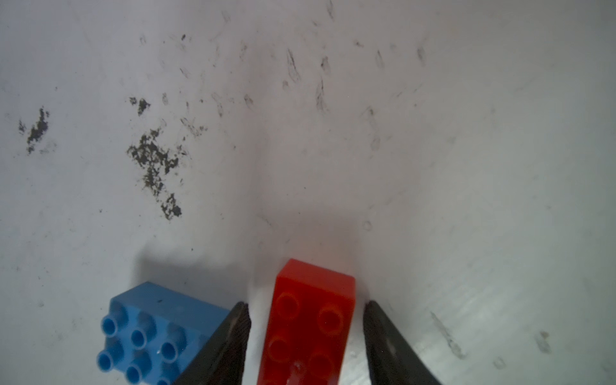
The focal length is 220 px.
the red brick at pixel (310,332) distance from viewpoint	8.2 centimetres
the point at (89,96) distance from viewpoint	12.8 centimetres
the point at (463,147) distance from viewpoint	8.8 centimetres
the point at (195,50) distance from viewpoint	11.3 centimetres
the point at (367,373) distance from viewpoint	9.9 centimetres
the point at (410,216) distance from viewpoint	9.3 centimetres
